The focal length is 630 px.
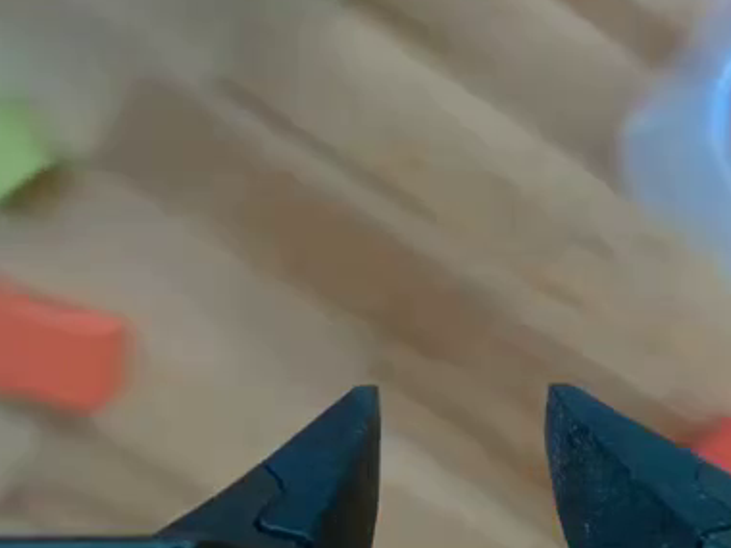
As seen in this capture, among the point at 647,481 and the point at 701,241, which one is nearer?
the point at 647,481

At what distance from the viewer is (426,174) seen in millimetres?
222

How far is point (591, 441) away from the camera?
81 mm

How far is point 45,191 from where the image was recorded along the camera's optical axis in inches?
8.52

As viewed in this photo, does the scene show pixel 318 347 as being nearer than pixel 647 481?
No

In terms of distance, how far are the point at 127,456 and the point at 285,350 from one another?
0.066 meters

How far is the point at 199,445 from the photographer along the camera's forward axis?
0.733ft

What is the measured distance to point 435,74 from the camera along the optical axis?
0.722ft

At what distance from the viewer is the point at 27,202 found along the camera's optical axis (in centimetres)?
21.6

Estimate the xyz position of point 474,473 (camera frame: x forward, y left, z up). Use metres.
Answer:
(0.229, -0.041, -0.075)

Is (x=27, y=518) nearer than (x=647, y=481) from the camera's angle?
No

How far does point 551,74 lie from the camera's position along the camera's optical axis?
22.2 centimetres

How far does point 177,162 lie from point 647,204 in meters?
0.168

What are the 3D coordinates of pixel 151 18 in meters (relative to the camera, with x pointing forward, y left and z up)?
(0.215, 0.070, 0.084)

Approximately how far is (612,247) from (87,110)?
0.617 feet

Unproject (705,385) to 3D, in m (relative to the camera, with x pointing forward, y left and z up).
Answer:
(0.232, -0.132, -0.043)

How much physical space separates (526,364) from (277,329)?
91 mm

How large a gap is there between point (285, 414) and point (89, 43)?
0.460 feet

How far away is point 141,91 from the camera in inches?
8.50

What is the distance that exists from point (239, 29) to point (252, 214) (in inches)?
2.41

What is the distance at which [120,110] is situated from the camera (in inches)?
8.50
